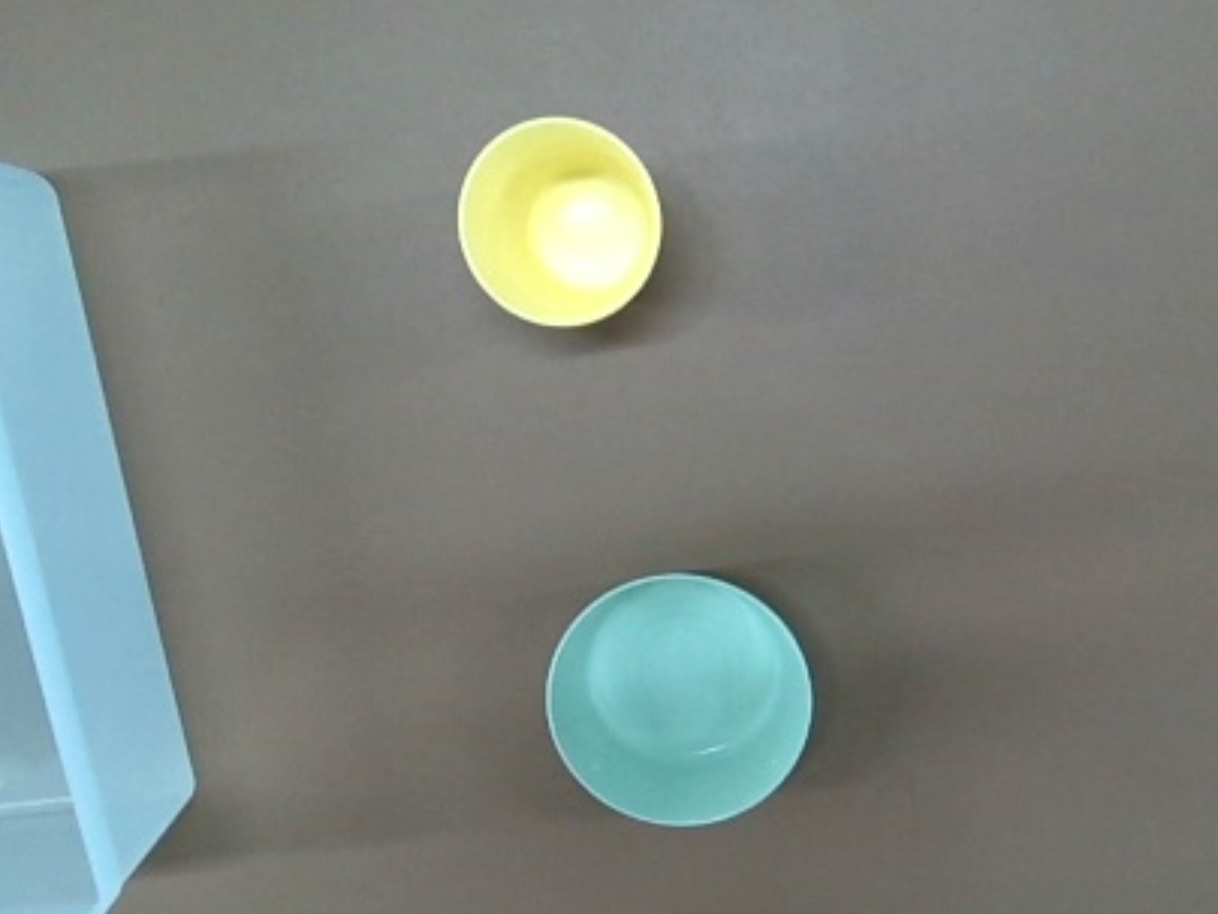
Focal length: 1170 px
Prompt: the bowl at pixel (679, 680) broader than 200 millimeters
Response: No.

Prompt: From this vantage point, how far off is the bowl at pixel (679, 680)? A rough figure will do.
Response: 57 centimeters, roughly.

